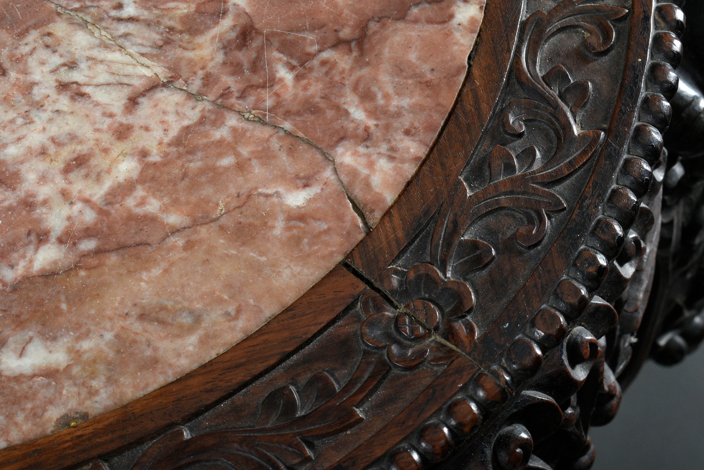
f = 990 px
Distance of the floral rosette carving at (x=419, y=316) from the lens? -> ~287 mm
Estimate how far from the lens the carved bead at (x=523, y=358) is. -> ~279 mm
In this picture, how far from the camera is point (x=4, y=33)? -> ~312 mm
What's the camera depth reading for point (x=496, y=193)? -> ~294 mm
